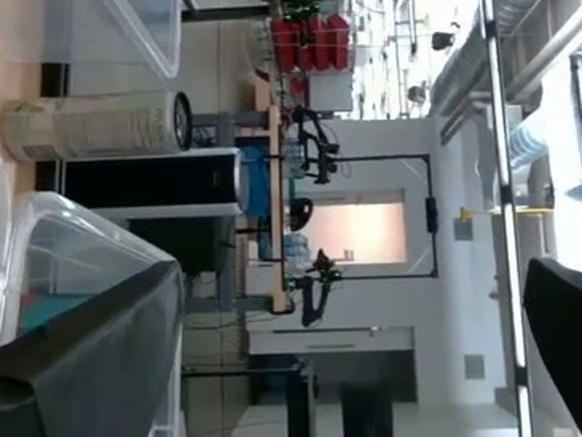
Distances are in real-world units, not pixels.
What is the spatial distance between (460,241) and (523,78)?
1.66 metres

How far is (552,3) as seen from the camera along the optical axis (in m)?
4.08

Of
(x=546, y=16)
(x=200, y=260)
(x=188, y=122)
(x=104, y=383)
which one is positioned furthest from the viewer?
(x=546, y=16)

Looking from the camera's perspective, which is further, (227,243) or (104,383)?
(227,243)

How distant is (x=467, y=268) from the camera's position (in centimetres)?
514.0

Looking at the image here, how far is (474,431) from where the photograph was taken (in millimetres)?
4738

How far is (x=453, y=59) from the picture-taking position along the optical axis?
4.93 meters

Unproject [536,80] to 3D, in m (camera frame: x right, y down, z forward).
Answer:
(2.090, -1.173, 4.289)

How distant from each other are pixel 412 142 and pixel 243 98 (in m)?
1.78

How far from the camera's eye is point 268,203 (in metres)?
3.26

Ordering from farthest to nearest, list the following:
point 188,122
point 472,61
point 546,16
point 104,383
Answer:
point 472,61
point 546,16
point 188,122
point 104,383

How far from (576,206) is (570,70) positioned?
0.80m

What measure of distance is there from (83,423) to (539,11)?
16.658ft

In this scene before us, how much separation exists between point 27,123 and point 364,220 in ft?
15.10

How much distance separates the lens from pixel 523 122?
146.03 inches

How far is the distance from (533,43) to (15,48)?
15.867 ft

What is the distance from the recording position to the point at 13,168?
0.46m

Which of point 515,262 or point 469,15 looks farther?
point 469,15

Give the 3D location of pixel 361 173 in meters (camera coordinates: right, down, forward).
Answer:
(0.677, -0.440, 4.949)

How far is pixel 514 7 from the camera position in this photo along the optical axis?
4155 millimetres

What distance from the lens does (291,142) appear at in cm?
340.3

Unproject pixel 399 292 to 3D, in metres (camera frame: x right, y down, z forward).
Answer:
(1.091, 0.739, 5.198)

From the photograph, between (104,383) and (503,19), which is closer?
(104,383)
